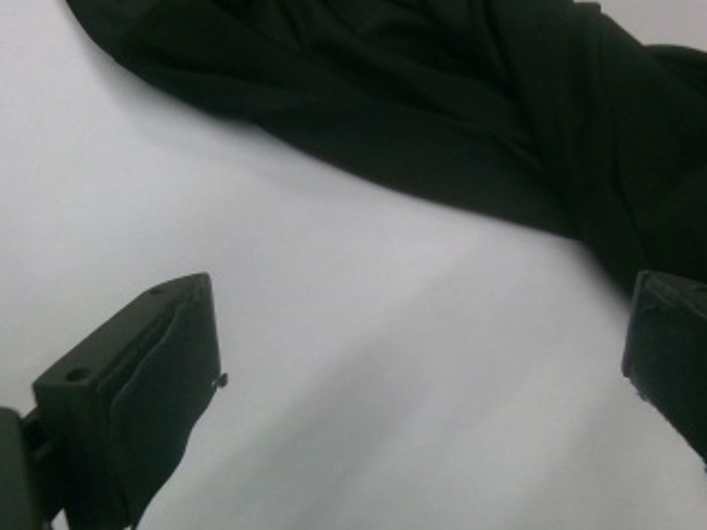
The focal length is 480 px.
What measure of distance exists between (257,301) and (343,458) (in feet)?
0.194

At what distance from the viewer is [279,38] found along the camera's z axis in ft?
0.771

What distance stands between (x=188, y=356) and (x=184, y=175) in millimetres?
127

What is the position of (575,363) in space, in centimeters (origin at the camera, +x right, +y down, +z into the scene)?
(7.5, 3.3, 15.8)

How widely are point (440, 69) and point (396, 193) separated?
7.2cm

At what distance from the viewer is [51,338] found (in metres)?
0.155

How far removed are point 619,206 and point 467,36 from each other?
0.108m

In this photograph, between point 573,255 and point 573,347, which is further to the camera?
point 573,255

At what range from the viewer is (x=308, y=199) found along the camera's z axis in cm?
19.0

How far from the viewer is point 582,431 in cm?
14.6

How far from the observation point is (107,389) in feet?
0.211

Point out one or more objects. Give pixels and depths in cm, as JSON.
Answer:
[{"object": "cloth", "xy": [524, 122], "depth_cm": 19.9}]

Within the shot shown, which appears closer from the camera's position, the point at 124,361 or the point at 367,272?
the point at 124,361

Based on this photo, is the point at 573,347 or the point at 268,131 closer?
the point at 573,347

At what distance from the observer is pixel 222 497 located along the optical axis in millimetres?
132

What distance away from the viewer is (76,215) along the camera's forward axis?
182 mm

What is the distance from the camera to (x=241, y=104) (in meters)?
0.206

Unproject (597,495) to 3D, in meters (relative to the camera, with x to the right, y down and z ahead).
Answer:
(0.071, 0.067, 0.136)
